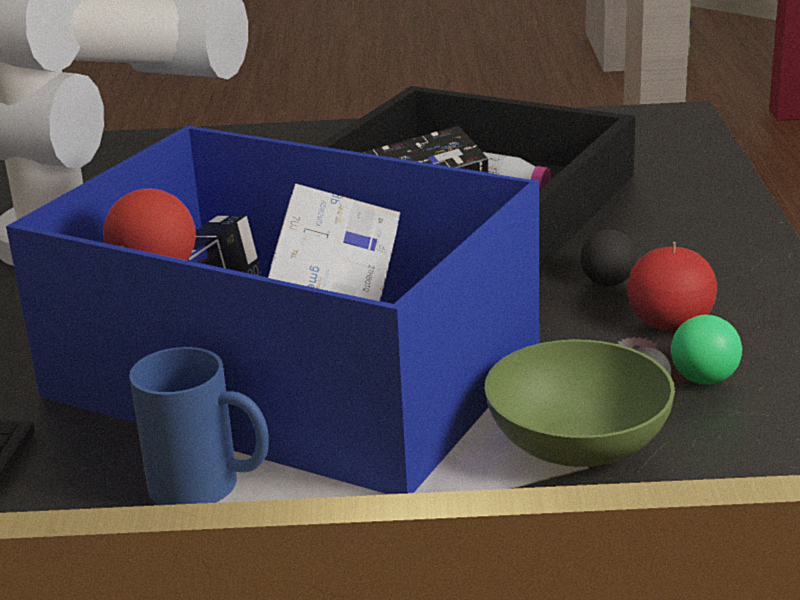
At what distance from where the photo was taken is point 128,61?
150.2 centimetres

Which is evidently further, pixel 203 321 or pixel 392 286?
pixel 392 286

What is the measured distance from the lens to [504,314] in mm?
1182

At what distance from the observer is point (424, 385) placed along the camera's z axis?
41.82 inches

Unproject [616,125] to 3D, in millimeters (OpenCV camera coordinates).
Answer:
(249, -201, 1573)

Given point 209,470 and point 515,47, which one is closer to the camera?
point 209,470

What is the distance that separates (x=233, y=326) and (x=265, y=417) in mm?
83

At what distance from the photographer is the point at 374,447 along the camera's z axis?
106.7 centimetres

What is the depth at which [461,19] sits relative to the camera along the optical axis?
4406mm

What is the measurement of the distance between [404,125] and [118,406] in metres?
0.652

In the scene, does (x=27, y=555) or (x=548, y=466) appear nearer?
(x=27, y=555)

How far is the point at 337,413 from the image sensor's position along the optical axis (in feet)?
3.511

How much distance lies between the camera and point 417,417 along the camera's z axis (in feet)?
3.483

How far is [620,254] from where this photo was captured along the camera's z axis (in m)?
1.350

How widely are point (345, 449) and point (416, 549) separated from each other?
454mm

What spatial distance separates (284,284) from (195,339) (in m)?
0.115

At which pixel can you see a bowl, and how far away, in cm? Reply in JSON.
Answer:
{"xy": [579, 400], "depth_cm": 117.3}

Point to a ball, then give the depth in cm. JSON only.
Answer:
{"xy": [706, 349], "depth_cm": 117.1}

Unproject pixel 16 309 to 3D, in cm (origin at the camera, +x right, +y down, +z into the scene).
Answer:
(-39.3, 1.0, 140.1)
